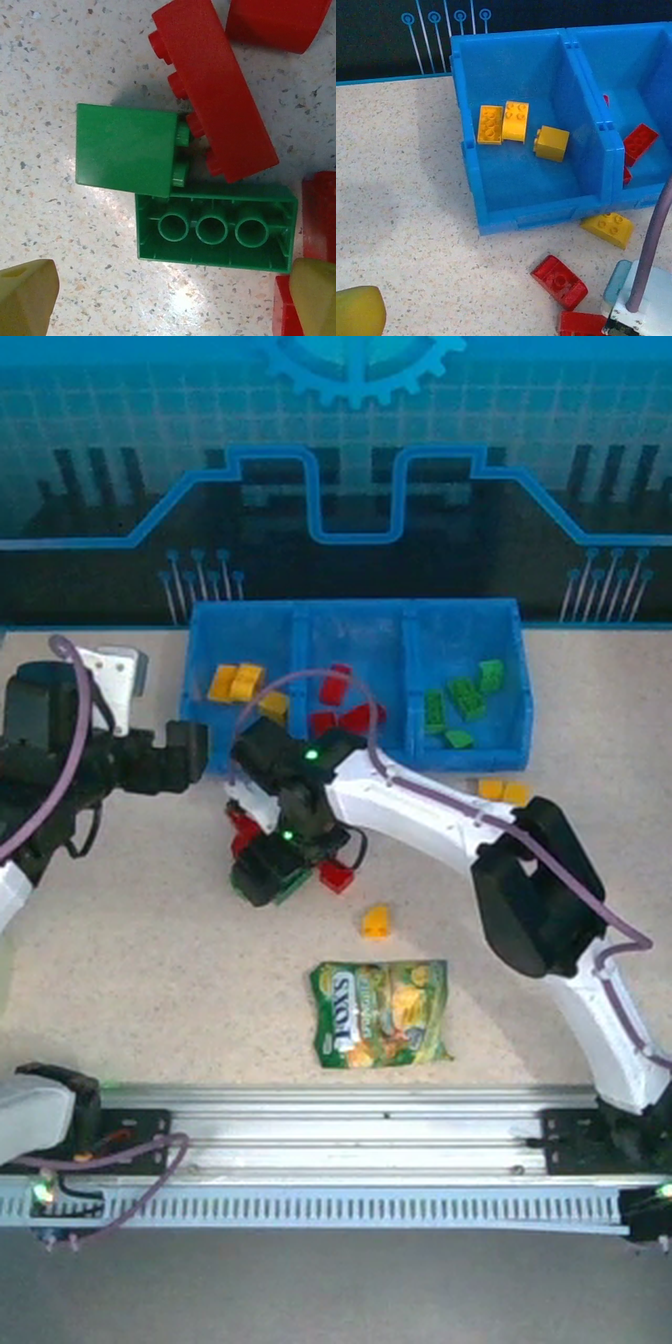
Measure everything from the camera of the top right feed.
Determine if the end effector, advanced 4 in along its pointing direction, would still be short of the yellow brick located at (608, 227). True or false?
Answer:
True.
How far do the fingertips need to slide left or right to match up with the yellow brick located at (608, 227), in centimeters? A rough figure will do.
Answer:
Right 8 cm.
